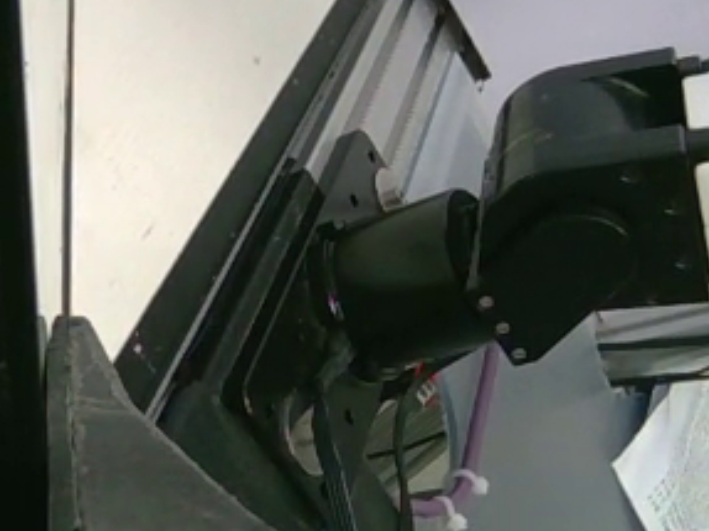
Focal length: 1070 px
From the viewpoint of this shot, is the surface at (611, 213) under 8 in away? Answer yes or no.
No.
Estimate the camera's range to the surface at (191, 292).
378 mm or so.
